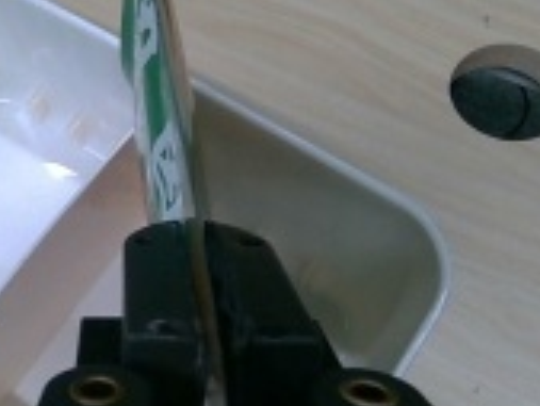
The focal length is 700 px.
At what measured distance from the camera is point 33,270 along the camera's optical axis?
235 mm

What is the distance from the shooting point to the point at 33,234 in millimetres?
299

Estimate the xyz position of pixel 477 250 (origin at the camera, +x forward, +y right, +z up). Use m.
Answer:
(0.305, 0.082, -0.020)

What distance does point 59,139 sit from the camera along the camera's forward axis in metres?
0.315

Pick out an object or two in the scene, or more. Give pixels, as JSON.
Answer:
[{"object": "packet", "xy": [158, 113]}]

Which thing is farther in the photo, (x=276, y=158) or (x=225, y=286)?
(x=276, y=158)

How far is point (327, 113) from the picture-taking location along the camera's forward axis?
0.329 m

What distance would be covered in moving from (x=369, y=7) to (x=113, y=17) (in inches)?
4.89

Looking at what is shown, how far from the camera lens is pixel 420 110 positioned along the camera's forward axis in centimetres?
33.0

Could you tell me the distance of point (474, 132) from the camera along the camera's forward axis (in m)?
0.326

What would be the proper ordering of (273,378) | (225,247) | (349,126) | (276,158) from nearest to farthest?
1. (273,378)
2. (225,247)
3. (276,158)
4. (349,126)

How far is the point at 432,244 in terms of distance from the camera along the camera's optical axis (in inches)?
8.20

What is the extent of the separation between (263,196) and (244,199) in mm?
15

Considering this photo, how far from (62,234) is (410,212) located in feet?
0.384

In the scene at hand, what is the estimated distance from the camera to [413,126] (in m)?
0.327

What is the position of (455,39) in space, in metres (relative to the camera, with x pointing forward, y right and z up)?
(0.344, 0.082, 0.074)

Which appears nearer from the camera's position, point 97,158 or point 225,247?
point 225,247
